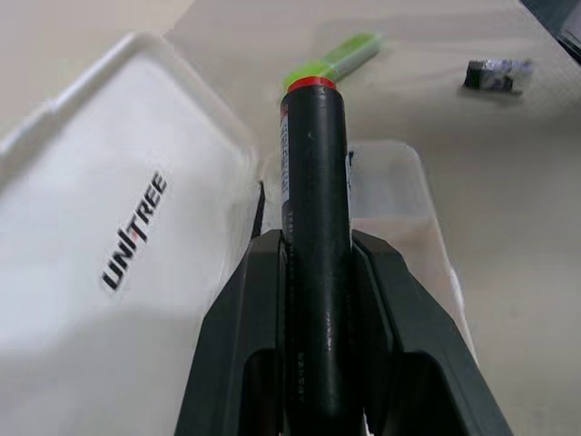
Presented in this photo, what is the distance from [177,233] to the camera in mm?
136

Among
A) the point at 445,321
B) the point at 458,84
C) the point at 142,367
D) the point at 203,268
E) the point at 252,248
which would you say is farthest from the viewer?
the point at 458,84

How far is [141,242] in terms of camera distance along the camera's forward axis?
121 millimetres

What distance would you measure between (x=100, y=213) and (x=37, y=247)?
2.2 cm

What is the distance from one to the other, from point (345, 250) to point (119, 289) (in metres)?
0.071

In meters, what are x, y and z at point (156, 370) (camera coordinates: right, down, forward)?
(-0.041, 0.046, 0.109)

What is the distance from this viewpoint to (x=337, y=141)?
0.322ft

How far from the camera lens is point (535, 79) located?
0.817 ft

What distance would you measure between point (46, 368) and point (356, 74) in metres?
0.280

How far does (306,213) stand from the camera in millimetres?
89

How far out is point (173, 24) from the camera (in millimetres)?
459

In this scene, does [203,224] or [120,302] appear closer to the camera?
[120,302]

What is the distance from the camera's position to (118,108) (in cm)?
13.3

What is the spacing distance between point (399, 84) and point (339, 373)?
25.1 cm

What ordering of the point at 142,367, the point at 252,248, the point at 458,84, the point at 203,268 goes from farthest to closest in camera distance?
1. the point at 458,84
2. the point at 203,268
3. the point at 142,367
4. the point at 252,248

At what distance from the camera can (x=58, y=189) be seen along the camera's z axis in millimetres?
104

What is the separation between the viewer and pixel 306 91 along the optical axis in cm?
10.3

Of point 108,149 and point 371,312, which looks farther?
point 108,149

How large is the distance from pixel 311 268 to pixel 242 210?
0.309 feet

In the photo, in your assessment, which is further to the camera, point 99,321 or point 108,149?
point 108,149

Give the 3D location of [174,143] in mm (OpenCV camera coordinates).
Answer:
(-49, -33, 152)

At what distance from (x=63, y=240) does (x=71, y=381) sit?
38mm

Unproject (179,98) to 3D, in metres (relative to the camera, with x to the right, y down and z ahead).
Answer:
(-0.051, -0.056, 0.165)
